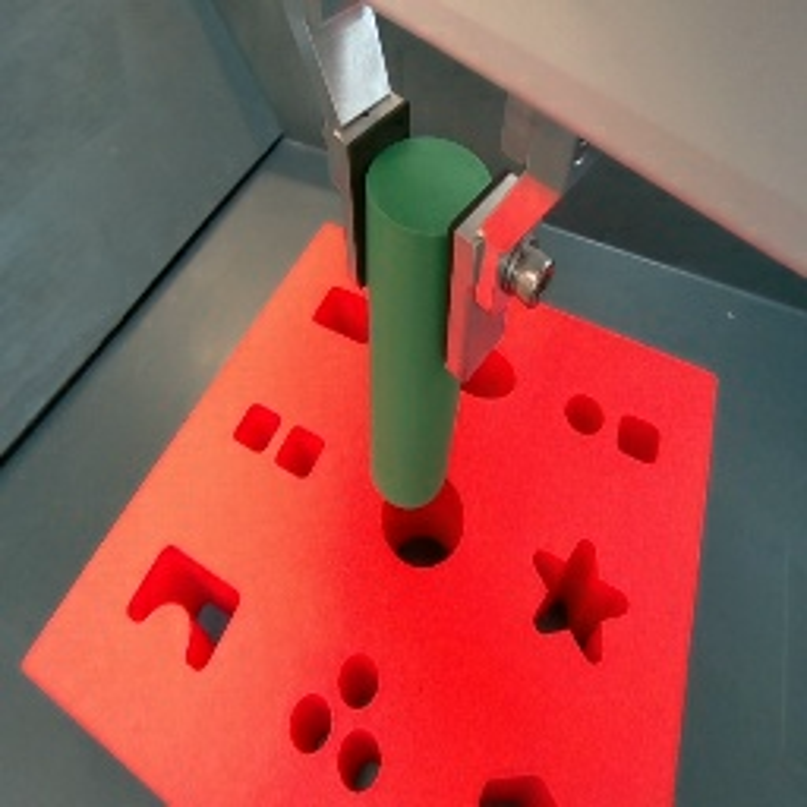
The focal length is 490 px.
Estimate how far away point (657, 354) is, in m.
0.25
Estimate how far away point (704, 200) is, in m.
0.06
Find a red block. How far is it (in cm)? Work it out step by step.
Location: (256, 625)
Endpoints: (132, 503), (699, 562)
Size in pixels = √((699 - 132)² + (562 - 503)²) = 570 px
True size ≈ 24.1 cm
Distance = focal length · true size / size in pixels = 490 · 24.1 / 570 = 20.7 cm
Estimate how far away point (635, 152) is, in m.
0.07
